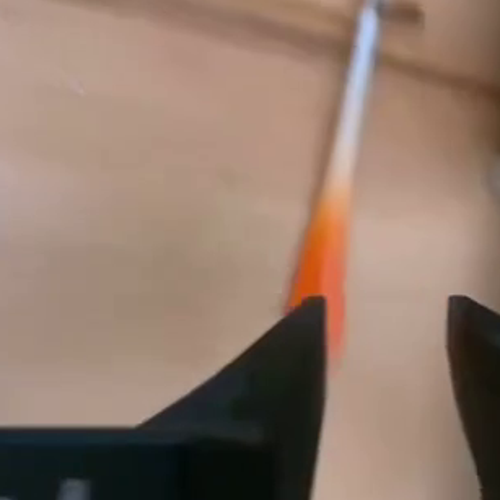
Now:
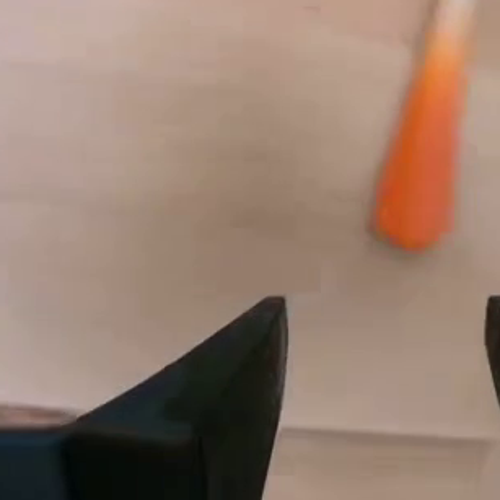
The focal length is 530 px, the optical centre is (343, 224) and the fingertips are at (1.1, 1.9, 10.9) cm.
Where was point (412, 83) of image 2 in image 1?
[308, 230]
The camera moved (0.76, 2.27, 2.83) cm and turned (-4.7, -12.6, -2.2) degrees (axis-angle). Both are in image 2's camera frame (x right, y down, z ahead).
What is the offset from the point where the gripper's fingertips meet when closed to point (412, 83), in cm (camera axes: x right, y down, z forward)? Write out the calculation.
In image 1: (308, 230)
Lens distortion: small
Corrected for the turn = (308, 230) rotated by (4.7, 12.6, 2.2) degrees = (426, 187)
Disparity in y = 187 - 83 = 104 px
Pixels from centre = 187 - 224 = -37 px
Depth = (focal length * move down - pixels from centre * move ahead) / disparity = (530 * 2.27 - (-37) * 2.83) / 104 = (1203.1 - (-104.71)) / 104 = 1307.81 / 104 = 12.6 cm
Right of the camera = (x - centre x) * depth / focal length = (412 - 343) * 12.6 / 530 = 1.6 cm
Down from the camera = (y - centre y) * depth / focal length = (83 - 224) * 12.6 / 530 = -3.4 cm
Offset = (right, down, depth) - fingertips = (1.6, -3.4, 12.6) - (1.1, 1.9, 10.9) = (0.5, -5.3, 1.7) cm
Would the fingertips close on that exact spot? no
